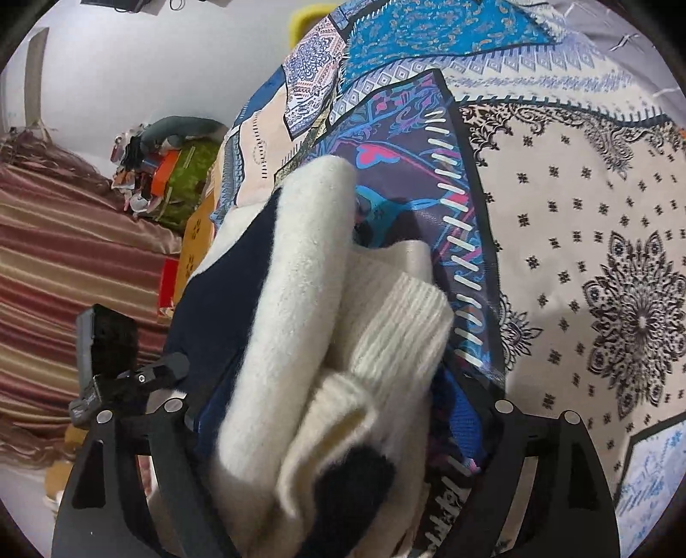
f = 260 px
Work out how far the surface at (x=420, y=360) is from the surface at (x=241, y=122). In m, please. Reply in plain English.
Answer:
The surface at (x=420, y=360) and the surface at (x=241, y=122) sit about 0.693 meters from each other.
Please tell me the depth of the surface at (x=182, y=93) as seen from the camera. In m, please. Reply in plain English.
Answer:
The camera depth at the surface at (x=182, y=93) is 1.043 meters.
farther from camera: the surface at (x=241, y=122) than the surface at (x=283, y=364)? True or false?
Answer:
true
